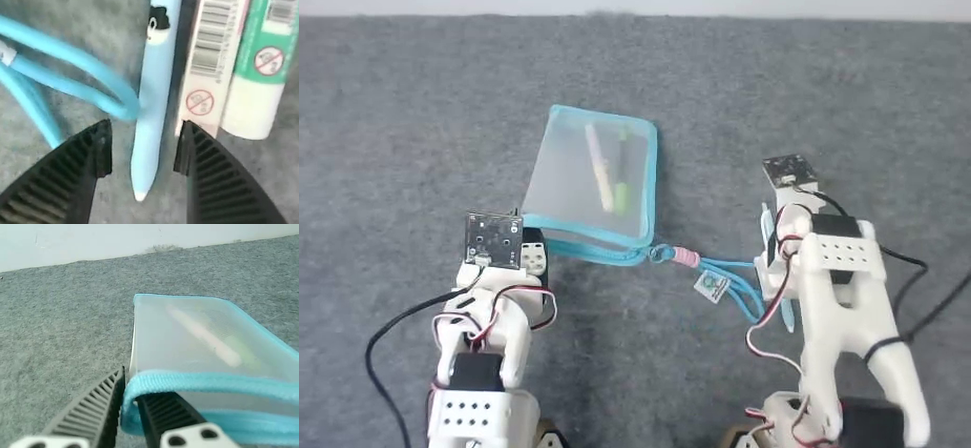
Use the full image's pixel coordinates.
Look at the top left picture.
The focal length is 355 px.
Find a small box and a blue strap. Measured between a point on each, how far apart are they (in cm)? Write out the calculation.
Small box: pixel (210, 60), depth ≈ 13.4 cm
Blue strap: pixel (50, 45), depth ≈ 12.2 cm
Gap across the image ≈ 5.8 cm
Depth gap = 13.4 - 12.2 = 1.2 cm
Total distance = √(gap across the image² + depth gap²) = √(5.8² + 1.2²) = 5.9 cm
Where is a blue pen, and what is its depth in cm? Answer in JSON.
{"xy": [167, 5], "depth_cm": 13.0}
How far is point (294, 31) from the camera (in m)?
0.127
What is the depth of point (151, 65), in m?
0.137
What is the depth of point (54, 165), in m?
0.104
